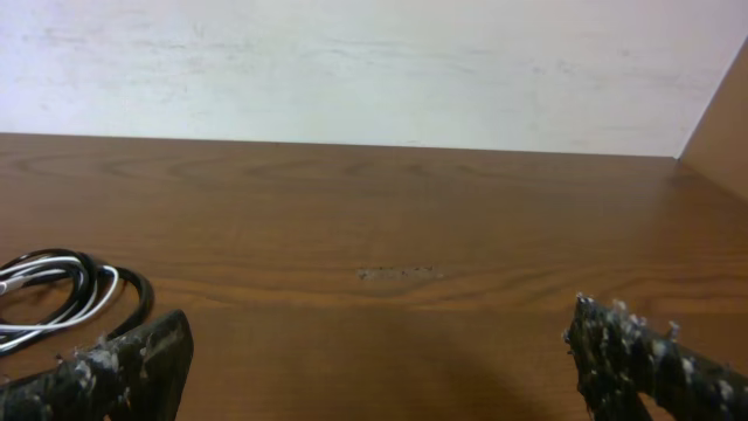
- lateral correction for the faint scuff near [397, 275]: Right.
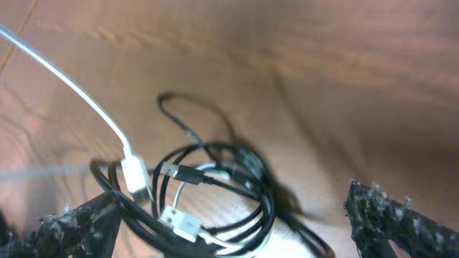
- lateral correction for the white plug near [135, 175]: Left.
